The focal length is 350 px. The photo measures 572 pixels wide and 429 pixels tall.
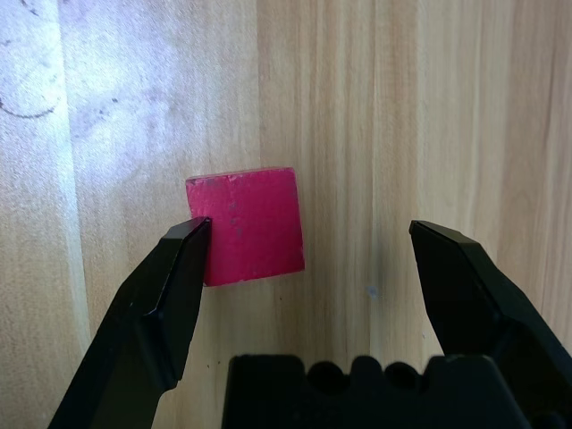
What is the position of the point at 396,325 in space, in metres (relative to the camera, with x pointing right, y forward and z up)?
(0.058, 0.178, -0.056)

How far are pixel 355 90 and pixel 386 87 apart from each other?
0.051 ft

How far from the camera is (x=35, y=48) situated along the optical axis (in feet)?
0.449

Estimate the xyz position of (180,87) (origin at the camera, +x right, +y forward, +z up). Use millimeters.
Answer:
(-43, 149, 54)

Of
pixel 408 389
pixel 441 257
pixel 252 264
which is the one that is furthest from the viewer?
pixel 252 264

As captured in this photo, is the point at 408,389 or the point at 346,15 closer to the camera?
the point at 408,389

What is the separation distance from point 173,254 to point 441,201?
0.442 feet

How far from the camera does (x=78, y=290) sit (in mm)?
146

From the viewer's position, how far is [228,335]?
0.161 m

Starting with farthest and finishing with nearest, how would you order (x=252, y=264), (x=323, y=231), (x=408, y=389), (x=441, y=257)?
(x=323, y=231) > (x=252, y=264) > (x=441, y=257) > (x=408, y=389)

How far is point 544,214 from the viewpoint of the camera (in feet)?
0.605

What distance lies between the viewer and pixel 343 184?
164mm

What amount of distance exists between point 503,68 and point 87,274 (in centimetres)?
21.7

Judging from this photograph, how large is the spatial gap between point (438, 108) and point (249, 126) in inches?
3.61

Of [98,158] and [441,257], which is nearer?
[441,257]

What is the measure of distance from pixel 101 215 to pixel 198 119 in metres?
0.058

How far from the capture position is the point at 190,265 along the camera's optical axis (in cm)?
10.3

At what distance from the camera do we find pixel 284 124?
158 mm

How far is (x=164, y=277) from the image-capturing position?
0.088 meters

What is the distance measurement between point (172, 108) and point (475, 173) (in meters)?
0.149

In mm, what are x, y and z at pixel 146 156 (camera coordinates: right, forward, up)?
(-57, 149, 24)

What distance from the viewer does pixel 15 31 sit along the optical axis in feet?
0.443
